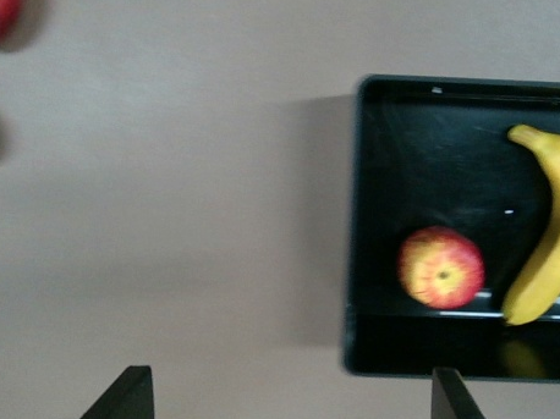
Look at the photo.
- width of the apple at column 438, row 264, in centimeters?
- Roughly 7.4 cm
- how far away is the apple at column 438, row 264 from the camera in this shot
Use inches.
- Roughly 15.9 in
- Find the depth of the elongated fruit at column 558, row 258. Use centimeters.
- Roughly 43.4 cm
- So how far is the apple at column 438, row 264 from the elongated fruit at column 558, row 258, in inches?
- Roughly 4.8 in
